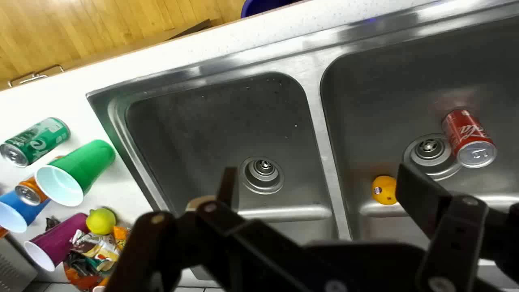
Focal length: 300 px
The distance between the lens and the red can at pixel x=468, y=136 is 47.8 centimeters.
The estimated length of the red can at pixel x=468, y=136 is 11.4 centimeters.
